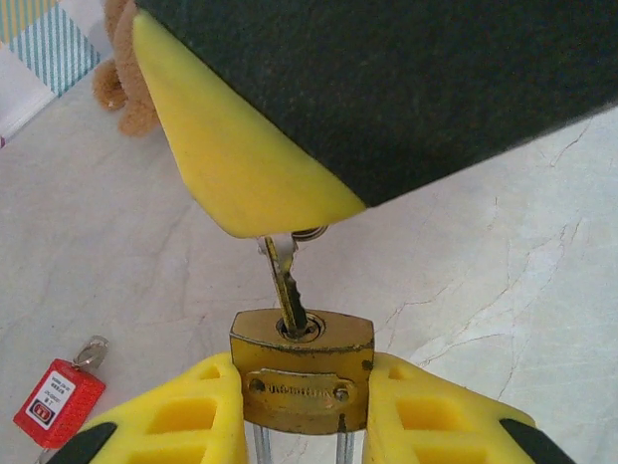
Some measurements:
How far away does the key at (x=286, y=281) sit from the point where this was shot?
It's 3.2 inches away.
Need depth of the brass padlock at (x=303, y=375) from the camera.
Its depth is about 3.1 inches.
Between the key at (x=286, y=281) and the brass padlock at (x=303, y=375), what's the distance?
They're about 0.8 inches apart.
is pixel (x=47, y=217) closer than 8.6 inches to the camera
Nope
What's the distance to pixel (x=147, y=348) from the camera position?
Somewhere near 11.1 inches.
